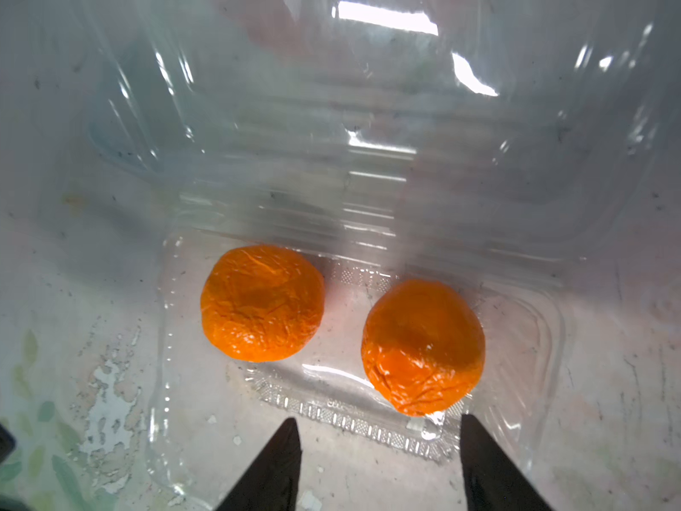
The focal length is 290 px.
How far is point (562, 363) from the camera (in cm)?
14.7
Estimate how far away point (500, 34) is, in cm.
14.2
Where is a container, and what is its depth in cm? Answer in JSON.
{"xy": [435, 139], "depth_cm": 15.3}
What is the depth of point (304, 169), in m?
0.173
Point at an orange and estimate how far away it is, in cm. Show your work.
Position in the image: (262, 295)
Opposite edges: (200, 303), (323, 303)
Apparent span = 323 - 200 = 123 px
Physical span ~ 6.0 cm
Depth = focal length * physical span / apparent span = 290 * 6.0 / 123 = 14.1 cm
